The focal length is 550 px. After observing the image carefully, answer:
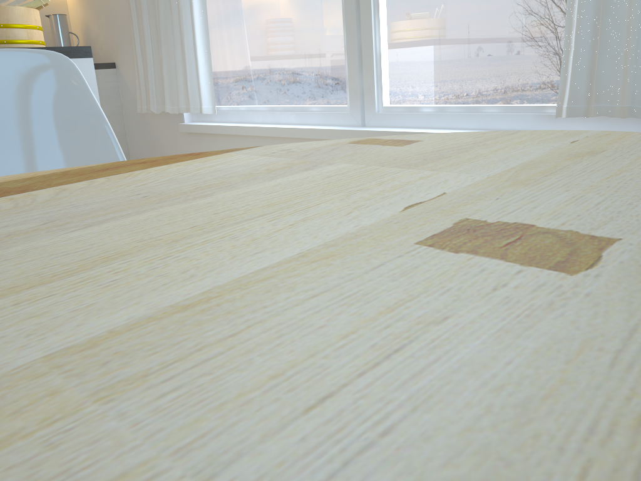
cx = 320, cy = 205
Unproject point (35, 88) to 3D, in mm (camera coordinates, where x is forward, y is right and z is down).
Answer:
(1071, -550, -226)

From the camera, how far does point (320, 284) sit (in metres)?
0.27

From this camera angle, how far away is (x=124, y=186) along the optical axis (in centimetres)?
54

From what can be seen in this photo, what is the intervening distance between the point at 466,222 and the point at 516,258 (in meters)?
0.07

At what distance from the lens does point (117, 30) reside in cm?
374

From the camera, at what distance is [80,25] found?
13.4 ft

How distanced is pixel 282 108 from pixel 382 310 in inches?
109

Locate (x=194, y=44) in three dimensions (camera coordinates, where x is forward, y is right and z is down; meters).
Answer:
(3.04, -0.69, -0.89)

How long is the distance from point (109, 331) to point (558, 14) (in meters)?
2.05

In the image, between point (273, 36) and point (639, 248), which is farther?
point (273, 36)

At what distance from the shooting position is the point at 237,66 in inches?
123

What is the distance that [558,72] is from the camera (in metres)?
1.97

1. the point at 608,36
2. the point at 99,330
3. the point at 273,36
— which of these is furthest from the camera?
the point at 273,36

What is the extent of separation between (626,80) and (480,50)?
629 mm

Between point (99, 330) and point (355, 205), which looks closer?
point (99, 330)

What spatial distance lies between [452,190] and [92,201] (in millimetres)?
308

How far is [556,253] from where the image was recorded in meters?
0.29

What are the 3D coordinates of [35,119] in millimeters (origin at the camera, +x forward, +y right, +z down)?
(1070, -549, -165)

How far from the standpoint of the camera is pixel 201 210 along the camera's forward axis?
43 cm

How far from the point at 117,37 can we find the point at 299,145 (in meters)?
3.47

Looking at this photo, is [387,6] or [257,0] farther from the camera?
[257,0]

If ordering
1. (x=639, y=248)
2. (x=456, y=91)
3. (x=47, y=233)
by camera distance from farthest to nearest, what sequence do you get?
(x=456, y=91), (x=47, y=233), (x=639, y=248)

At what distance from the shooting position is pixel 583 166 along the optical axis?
19.5 inches
